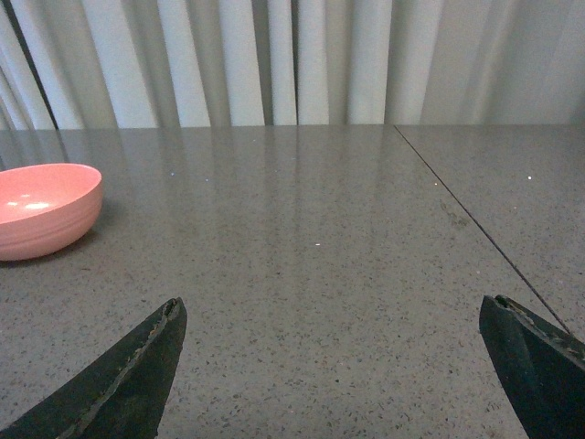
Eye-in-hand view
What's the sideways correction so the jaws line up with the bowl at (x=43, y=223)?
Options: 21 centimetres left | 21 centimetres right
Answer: 21 centimetres left
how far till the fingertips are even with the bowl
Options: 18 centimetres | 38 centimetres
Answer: 18 centimetres
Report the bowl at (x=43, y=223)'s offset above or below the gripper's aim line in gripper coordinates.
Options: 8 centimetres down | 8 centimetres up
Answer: 8 centimetres down
